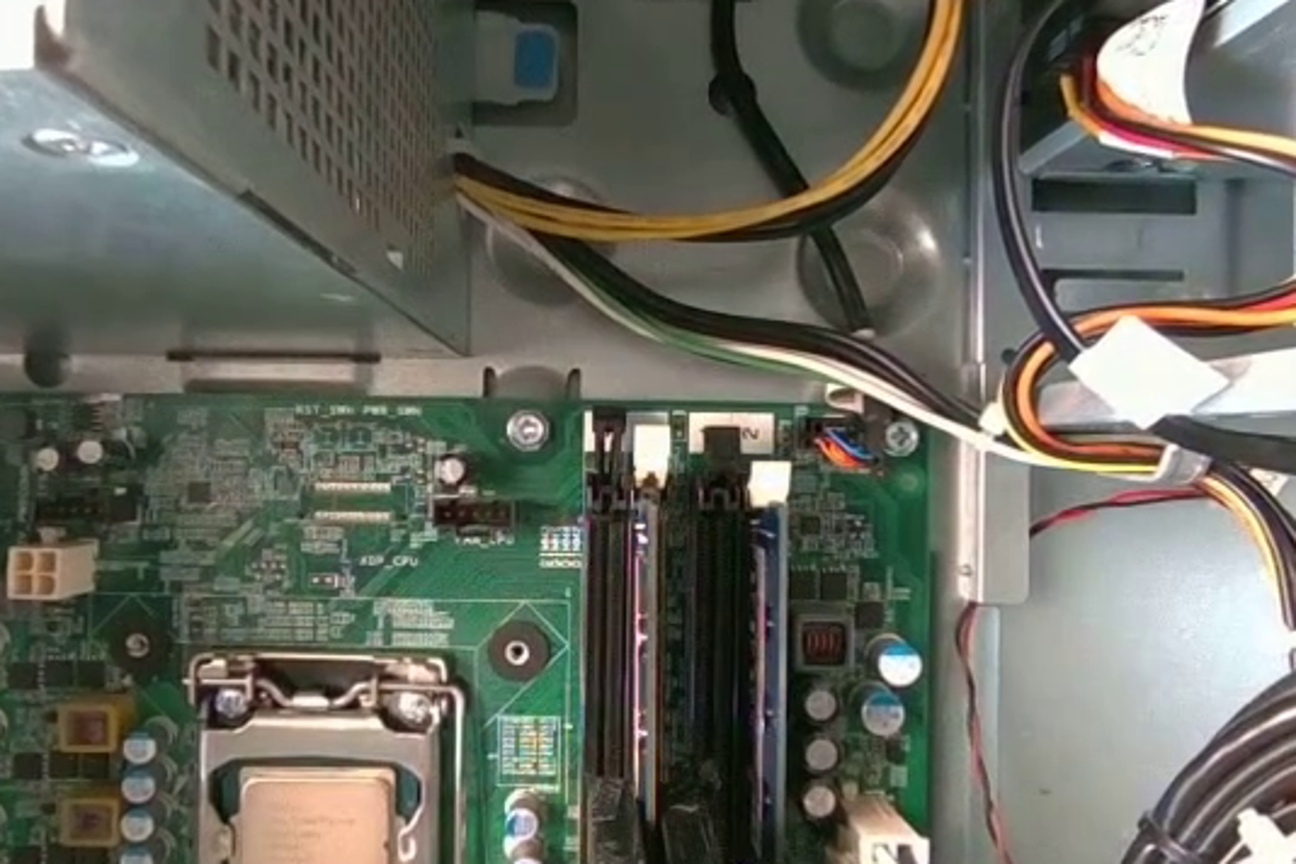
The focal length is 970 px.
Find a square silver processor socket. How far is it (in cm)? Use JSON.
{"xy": [314, 831], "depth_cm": 18.2}
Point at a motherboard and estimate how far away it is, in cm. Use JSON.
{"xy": [195, 675], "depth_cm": 18.4}
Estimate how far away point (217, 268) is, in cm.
10.2
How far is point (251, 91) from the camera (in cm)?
7.5
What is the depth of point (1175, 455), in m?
0.155
